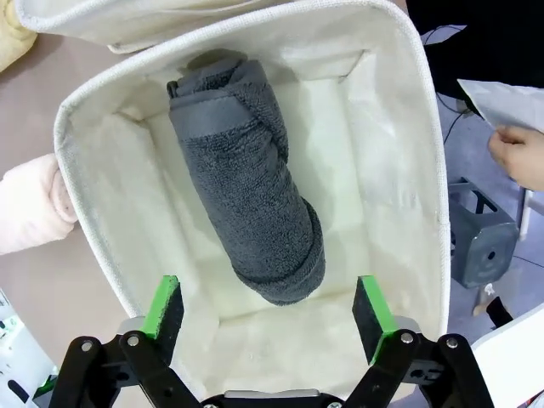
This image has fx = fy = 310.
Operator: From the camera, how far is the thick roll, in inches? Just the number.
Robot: 8.0
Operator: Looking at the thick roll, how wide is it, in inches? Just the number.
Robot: 2.6
